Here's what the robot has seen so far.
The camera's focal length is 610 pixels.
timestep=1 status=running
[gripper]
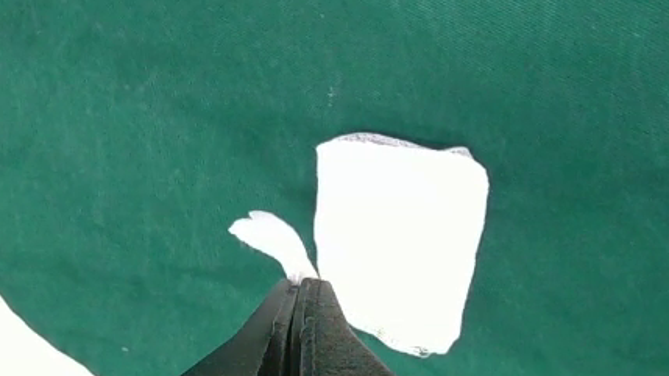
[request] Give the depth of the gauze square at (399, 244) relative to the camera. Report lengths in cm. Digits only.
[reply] 19.3
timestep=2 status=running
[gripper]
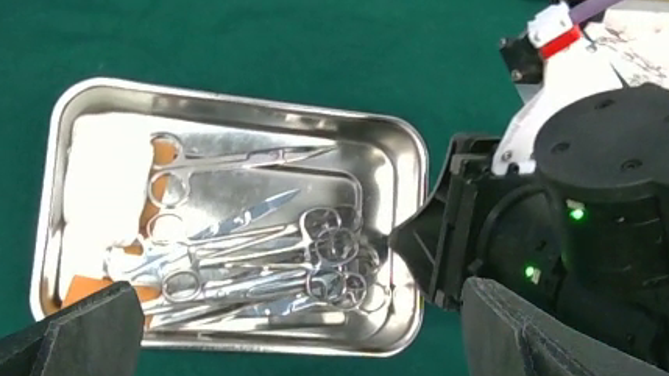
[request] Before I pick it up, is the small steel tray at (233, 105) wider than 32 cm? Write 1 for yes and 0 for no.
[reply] 0
